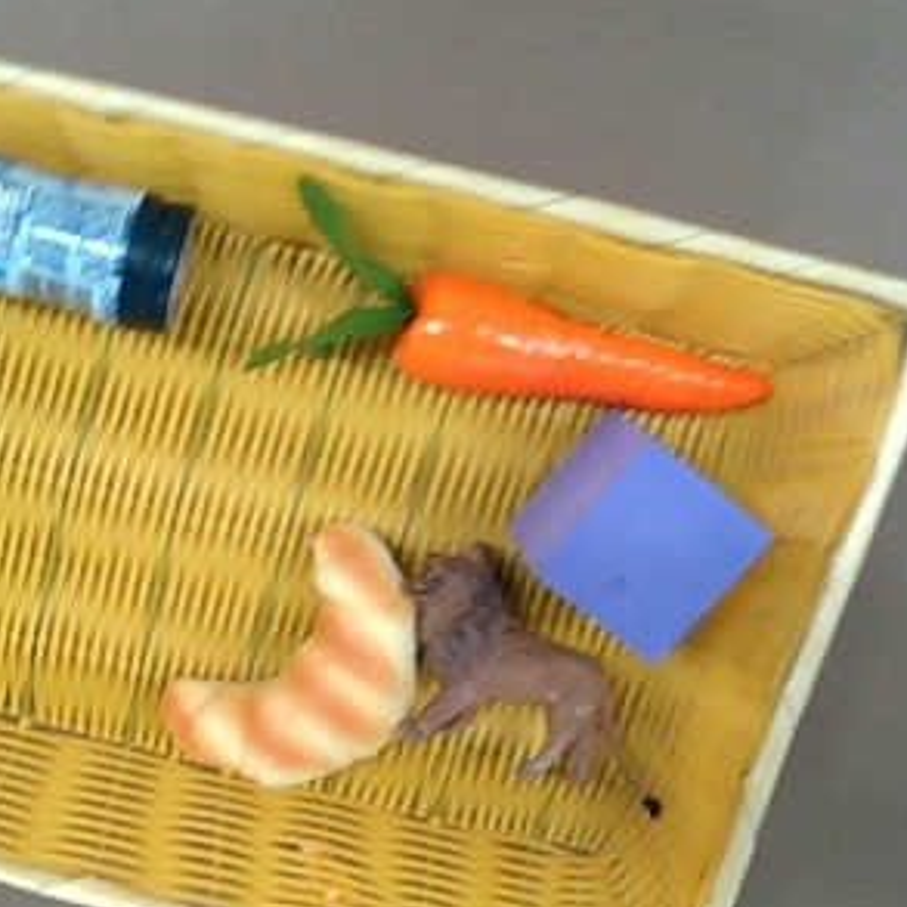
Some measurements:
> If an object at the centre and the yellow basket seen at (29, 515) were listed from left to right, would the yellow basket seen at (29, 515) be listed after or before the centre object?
before
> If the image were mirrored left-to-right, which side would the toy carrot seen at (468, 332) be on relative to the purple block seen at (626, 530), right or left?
right
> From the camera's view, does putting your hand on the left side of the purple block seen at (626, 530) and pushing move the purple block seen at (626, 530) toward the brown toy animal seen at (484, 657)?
no
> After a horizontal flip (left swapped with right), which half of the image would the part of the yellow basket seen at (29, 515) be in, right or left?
right
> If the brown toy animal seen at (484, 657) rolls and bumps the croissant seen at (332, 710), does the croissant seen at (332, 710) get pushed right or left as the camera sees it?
left
